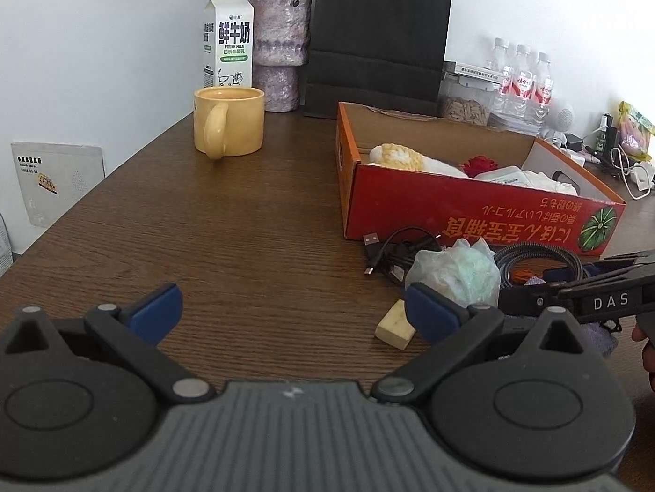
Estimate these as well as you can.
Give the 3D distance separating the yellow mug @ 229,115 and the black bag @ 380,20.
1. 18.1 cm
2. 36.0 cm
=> 2. 36.0 cm
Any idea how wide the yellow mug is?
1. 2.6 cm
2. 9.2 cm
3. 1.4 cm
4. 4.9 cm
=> 2. 9.2 cm
